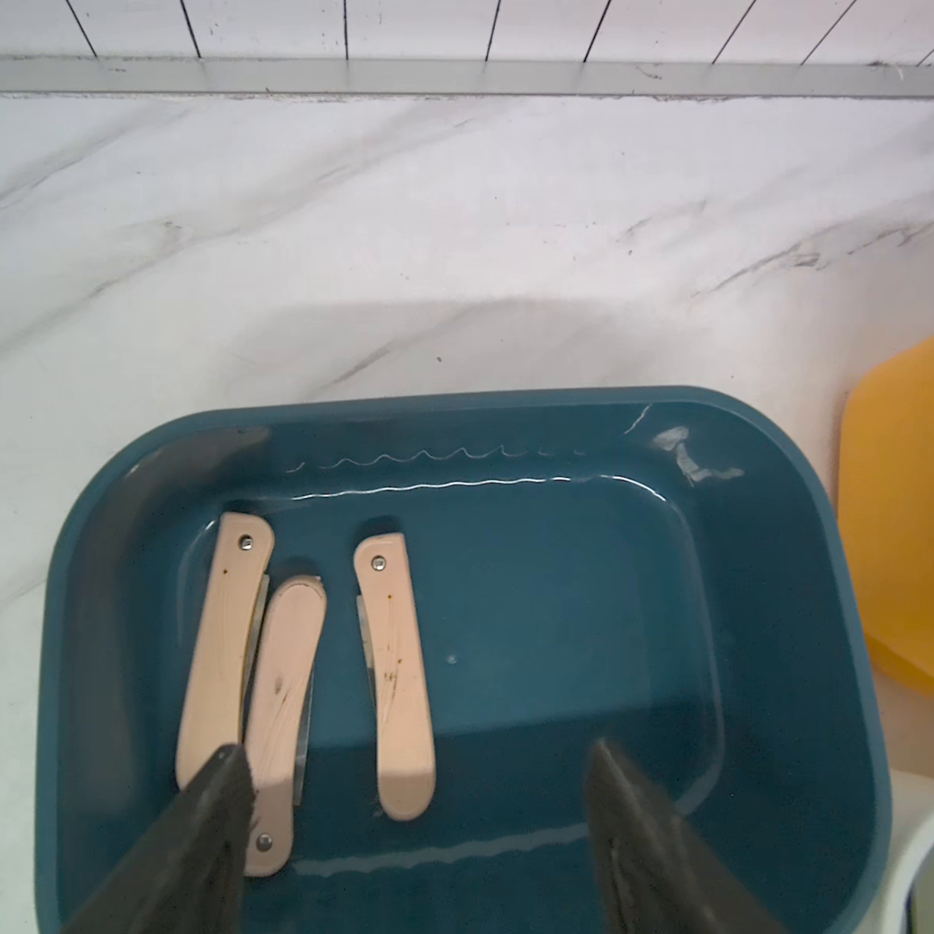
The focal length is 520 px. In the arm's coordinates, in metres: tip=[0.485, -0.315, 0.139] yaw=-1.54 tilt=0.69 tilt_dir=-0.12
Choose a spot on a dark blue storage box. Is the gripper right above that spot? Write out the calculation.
Dark blue storage box: at (637, 608)
Where the gripper would land: (374, 674)
Error right in the picture ≈ 0.111 m
Error up in the picture ≈ 0.022 m
Picture right, in the arm's axes = (cos(yaw), sin(yaw)) = (cos(-1.54), sin(-1.54)) = (0.031, -1.000)
Picture up, in the arm's axes = (-sin(yaw), cos(yaw)) = (1.000, 0.031)
Move = error right * picture right + error up * picture up = 0.111 * (0.031, -1.000) + 0.022 * (1.000, 0.031) = (0.025, -0.110) m
New position = tip + move = (0.485, -0.315) + (0.025, -0.110) = (0.510, -0.425) m
Distance to move = sqrt(0.025^2 + (-0.110)^2) = 0.113 m
Lined up (within 0.02 m)? 0.113 >= 0.02, so no
